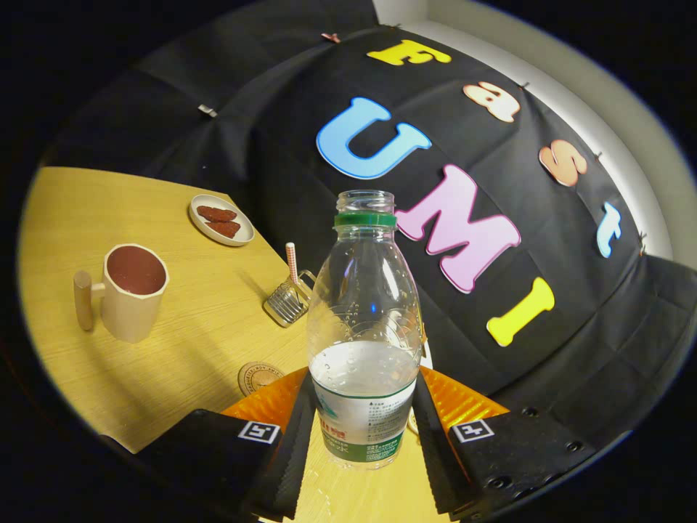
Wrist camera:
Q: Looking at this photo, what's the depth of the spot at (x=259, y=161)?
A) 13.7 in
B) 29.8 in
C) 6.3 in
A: B) 29.8 in
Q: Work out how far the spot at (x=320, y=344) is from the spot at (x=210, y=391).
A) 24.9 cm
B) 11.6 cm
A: A) 24.9 cm
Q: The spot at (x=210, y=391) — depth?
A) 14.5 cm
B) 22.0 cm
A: B) 22.0 cm
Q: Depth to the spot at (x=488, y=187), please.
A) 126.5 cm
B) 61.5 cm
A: B) 61.5 cm
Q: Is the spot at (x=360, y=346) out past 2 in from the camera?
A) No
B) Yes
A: B) Yes
